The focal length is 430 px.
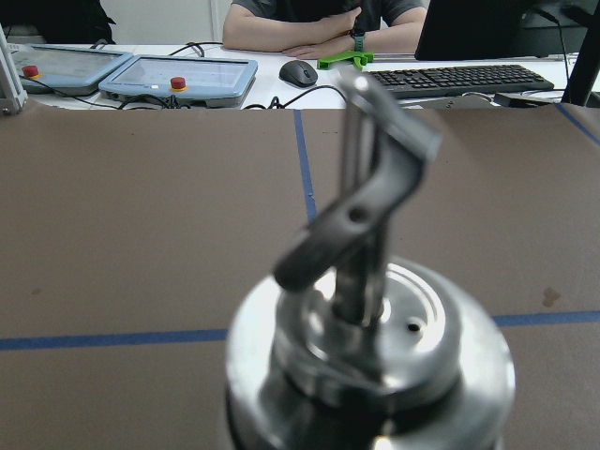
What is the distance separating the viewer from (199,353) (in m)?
0.298

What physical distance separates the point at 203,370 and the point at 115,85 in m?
0.763

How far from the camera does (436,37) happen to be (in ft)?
2.274

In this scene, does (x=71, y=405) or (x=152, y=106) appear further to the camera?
(x=152, y=106)

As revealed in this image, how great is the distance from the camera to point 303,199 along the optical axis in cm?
45.2

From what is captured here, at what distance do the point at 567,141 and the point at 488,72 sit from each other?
0.533 m

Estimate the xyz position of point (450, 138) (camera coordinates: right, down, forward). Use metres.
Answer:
(0.199, -0.113, 0.577)

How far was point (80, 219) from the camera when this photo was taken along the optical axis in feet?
1.350

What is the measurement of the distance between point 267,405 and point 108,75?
918mm

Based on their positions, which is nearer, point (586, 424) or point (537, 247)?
point (586, 424)

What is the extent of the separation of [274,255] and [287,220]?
5.1cm

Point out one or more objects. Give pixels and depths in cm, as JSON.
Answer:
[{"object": "keyboard", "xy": [460, 80], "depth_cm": 99.3}, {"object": "mouse", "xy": [297, 74], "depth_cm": 99.1}]

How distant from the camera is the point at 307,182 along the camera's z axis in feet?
1.570

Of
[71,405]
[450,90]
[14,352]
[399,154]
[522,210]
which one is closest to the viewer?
[399,154]

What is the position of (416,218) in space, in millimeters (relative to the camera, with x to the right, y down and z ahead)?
(115, -5, 432)

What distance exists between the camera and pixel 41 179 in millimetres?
463

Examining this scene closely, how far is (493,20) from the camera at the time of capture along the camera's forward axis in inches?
27.28

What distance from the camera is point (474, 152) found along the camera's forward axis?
54.8 cm
